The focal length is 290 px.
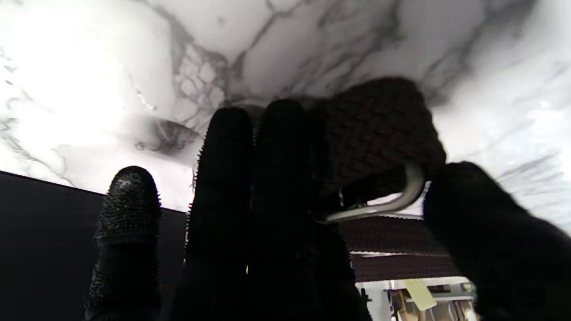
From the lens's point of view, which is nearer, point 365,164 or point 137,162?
point 365,164

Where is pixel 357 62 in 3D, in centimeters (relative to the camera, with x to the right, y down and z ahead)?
(2.3, -3.1, 9.6)

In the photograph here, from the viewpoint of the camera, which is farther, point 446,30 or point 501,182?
point 501,182

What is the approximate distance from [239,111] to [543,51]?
10.1cm

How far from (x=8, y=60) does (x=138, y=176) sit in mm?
52

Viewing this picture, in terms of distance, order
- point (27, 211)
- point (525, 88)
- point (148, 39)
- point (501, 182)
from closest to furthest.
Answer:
point (148, 39) < point (525, 88) < point (27, 211) < point (501, 182)

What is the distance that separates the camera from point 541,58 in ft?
0.332

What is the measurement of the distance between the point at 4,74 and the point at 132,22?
0.170 feet

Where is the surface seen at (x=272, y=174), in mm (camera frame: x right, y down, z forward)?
(-4, 4, 83)

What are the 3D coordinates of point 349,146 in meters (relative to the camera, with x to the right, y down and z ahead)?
(0.019, -0.004, 0.091)

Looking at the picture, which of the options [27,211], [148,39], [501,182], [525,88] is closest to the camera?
[148,39]

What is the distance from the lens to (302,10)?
0.258ft

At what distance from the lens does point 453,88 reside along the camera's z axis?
111 mm

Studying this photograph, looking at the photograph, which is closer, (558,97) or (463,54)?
(463,54)

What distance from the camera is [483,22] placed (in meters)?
0.087

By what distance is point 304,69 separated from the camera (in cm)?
9.7

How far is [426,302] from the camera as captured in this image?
1.825 feet

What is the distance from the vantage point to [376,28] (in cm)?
8.6

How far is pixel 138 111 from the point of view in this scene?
11.0 cm

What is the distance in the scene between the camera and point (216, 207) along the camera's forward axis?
0.254 ft

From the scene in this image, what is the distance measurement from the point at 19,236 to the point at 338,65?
16.5 cm

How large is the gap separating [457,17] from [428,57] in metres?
0.014

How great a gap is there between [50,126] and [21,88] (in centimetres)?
2.2
